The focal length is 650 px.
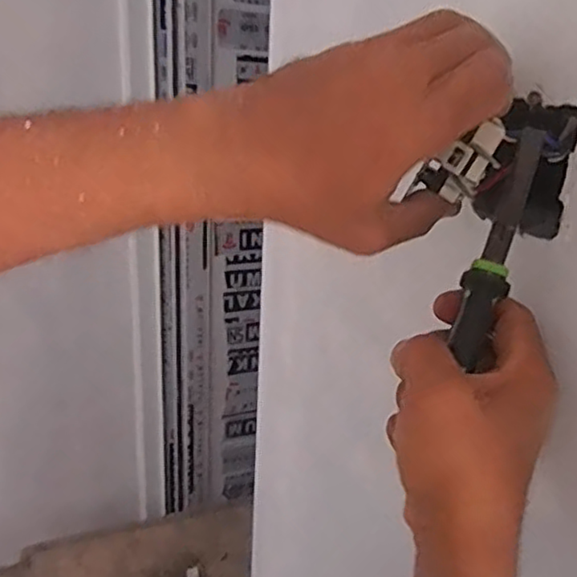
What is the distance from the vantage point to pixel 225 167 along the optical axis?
27.7cm

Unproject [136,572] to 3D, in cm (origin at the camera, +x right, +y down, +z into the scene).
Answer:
(-28.6, 53.6, 121.3)

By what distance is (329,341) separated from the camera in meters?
0.556

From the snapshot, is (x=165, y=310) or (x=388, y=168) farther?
(x=165, y=310)

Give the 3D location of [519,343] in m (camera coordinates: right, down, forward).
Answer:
(0.108, 0.025, 0.296)

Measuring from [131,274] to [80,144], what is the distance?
1127 mm

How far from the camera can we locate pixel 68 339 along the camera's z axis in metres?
1.417

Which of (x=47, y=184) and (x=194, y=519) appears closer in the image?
(x=47, y=184)

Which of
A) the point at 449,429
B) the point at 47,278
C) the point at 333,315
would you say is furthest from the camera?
the point at 47,278

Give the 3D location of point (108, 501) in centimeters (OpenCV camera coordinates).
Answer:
(-41.7, 49.5, 150.7)

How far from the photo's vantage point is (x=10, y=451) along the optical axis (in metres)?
1.425

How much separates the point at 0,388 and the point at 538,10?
1337 millimetres

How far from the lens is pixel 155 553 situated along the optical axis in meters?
1.267

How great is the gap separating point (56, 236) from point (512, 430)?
212 millimetres

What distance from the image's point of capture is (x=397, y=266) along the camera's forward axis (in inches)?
20.13

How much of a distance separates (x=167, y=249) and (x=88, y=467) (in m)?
0.557

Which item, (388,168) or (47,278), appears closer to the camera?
(388,168)

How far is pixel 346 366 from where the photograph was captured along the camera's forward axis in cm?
54.2

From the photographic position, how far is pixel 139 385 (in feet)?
4.620

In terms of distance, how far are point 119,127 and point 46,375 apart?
125.3cm

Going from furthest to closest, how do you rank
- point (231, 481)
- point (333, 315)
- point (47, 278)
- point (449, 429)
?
point (231, 481)
point (47, 278)
point (333, 315)
point (449, 429)

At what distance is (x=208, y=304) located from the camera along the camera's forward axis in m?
1.345

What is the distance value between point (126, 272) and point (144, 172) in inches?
45.42
